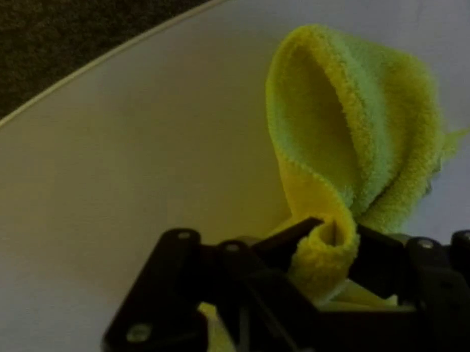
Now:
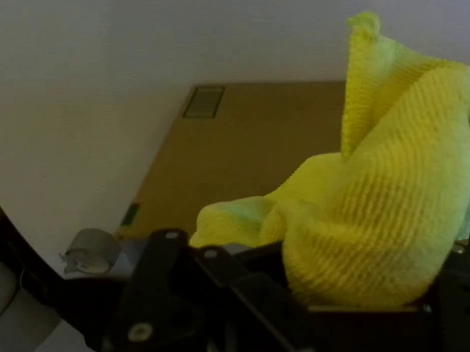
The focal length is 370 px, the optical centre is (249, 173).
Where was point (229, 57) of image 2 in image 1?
out of view
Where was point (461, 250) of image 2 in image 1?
on the gripper
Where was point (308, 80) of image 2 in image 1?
out of view
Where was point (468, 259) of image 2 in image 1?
on the gripper
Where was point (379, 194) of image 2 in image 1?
moved
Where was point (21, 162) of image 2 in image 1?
out of view
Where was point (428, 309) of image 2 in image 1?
on the gripper
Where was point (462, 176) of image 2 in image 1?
moved
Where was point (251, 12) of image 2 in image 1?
out of view
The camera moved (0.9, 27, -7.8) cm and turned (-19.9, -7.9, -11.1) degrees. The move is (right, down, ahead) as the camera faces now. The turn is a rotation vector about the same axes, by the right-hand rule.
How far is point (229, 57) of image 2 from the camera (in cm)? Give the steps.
In image 1: out of view, so can't triangulate
Estimated depth ≈ 46.5 cm
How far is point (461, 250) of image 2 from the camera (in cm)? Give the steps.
In image 1: it moves with the camera, so can't triangulate
Estimated depth ≈ 12.1 cm
